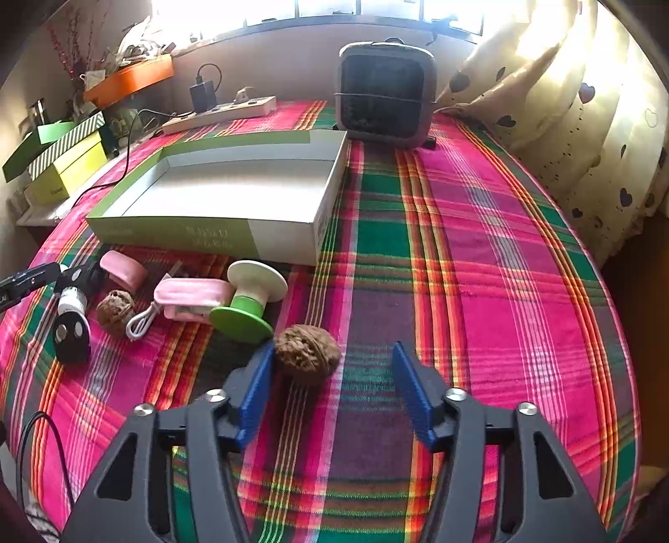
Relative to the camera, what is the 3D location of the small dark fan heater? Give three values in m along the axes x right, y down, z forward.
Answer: (0.060, -0.203, 0.227)
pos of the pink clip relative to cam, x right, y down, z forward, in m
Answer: (-0.075, 0.010, 0.121)
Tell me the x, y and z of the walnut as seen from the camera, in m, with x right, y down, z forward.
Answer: (-0.010, 0.031, 0.104)
